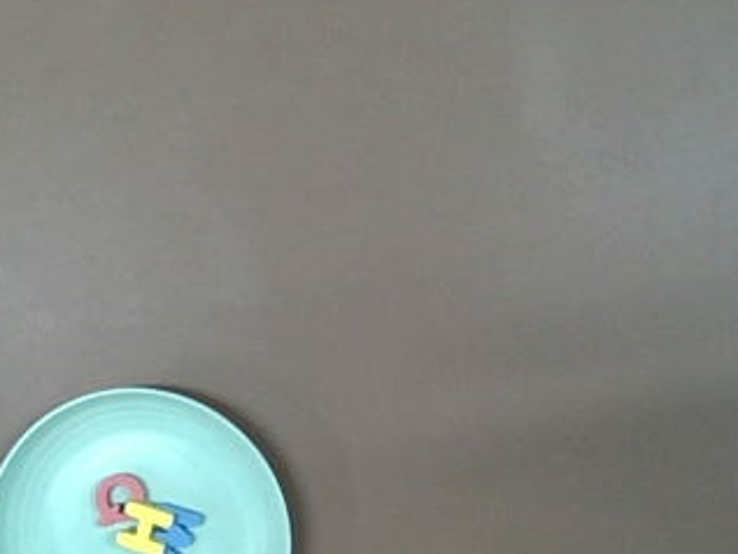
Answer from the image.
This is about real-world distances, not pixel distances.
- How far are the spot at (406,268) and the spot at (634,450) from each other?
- ~7.3in
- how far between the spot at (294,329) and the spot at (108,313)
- ~4.9in
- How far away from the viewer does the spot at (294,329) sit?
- ~23.1in
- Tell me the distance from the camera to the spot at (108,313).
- ~22.8in
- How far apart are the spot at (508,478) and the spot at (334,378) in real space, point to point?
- ~5.1in
